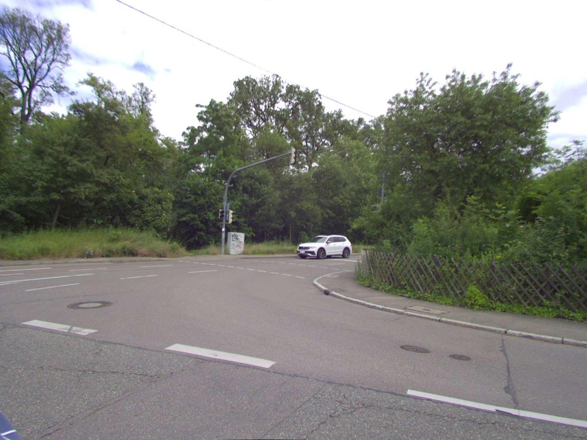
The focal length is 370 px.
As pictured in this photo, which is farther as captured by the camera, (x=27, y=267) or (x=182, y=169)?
(x=182, y=169)

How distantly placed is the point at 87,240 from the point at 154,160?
8.70 meters

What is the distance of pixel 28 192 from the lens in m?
19.5

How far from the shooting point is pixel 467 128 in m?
12.3

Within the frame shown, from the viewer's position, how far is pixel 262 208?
31.1 meters

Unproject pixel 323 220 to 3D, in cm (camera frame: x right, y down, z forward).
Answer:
(340, 0, 4304)

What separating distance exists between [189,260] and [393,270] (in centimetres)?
1389

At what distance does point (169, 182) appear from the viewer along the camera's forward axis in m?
27.8

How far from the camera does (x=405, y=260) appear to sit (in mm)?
11923

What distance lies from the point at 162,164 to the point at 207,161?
15.3ft

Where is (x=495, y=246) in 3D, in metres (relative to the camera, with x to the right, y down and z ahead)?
(5.36, 0.69, 10.17)

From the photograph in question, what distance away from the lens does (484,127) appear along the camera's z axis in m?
12.0

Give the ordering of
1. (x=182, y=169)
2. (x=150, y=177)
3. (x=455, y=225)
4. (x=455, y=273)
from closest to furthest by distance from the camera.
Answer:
(x=455, y=273)
(x=455, y=225)
(x=150, y=177)
(x=182, y=169)

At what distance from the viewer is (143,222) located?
2370cm

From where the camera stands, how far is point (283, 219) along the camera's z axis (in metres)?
37.5

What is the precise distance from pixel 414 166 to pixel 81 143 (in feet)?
58.9

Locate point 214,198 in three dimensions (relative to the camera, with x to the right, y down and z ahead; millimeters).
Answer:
(-6117, -1589, 27984)

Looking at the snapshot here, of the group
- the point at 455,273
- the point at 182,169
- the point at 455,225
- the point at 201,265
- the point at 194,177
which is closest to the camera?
the point at 455,273

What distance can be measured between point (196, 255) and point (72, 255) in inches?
364

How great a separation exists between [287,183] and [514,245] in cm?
2775

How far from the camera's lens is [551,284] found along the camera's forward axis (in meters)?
7.83

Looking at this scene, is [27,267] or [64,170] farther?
[64,170]

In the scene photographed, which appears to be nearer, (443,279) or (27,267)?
(443,279)
